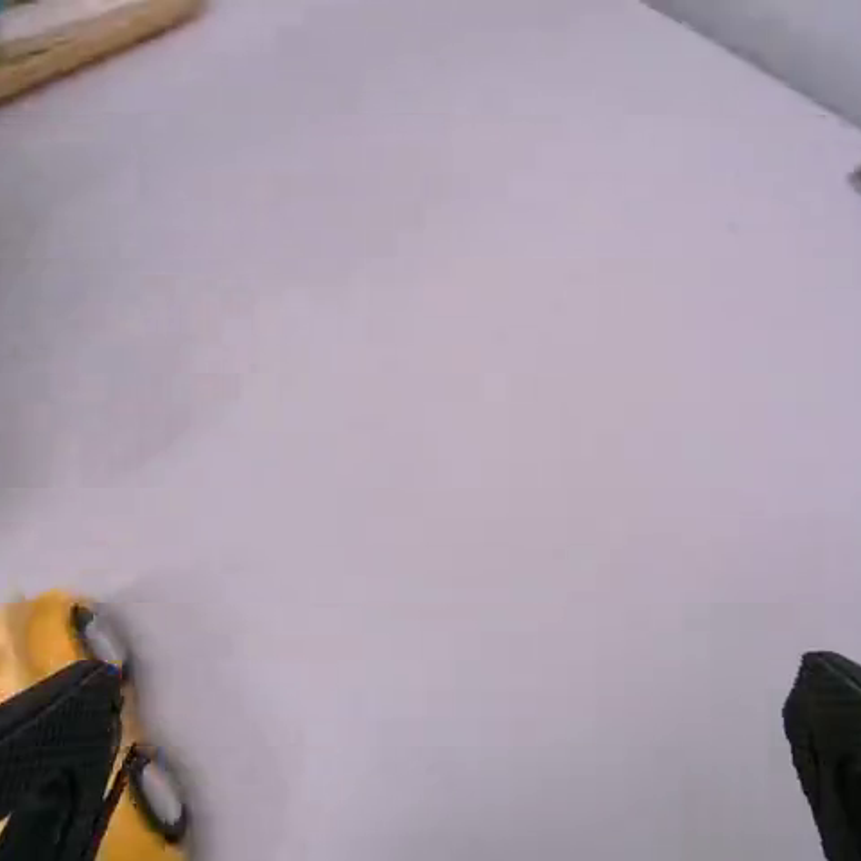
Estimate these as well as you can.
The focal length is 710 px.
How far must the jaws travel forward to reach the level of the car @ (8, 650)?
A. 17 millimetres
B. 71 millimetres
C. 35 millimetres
B. 71 millimetres
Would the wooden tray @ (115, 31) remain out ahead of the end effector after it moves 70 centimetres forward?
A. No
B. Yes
A. No
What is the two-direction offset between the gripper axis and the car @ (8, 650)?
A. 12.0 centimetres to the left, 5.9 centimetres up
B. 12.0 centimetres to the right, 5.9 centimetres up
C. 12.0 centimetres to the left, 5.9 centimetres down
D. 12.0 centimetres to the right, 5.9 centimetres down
C. 12.0 centimetres to the left, 5.9 centimetres down
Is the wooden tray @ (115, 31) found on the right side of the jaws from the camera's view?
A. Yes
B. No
B. No
